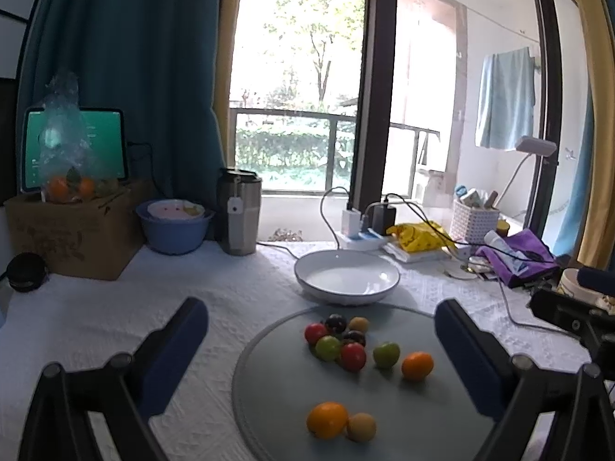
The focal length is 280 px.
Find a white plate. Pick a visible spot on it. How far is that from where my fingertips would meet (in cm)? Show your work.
Where the fingertips would meet: pixel (318, 296), depth ~ 13.1 cm
White plate: pixel (350, 278), depth ~ 49.1 cm
Forward = object depth - fingertip depth = 49.1 - 13.1 = 36.0 cm
Right of the fingertips ~ 5.6 cm
Down from the fingertips ~ 6.3 cm
Distance = sqrt(forward**2 + right**2 + down**2) = sqrt(36.0**2 + 5.6**2 + 6.3**2) = 37.0 cm
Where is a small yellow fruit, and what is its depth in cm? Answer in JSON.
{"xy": [362, 426], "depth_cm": 19.2}
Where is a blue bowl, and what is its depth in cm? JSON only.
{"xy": [167, 236], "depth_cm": 47.1}
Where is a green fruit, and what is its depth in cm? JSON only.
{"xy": [386, 355], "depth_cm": 28.1}
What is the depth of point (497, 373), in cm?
6.4
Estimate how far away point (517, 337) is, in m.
0.324
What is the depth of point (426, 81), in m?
2.010
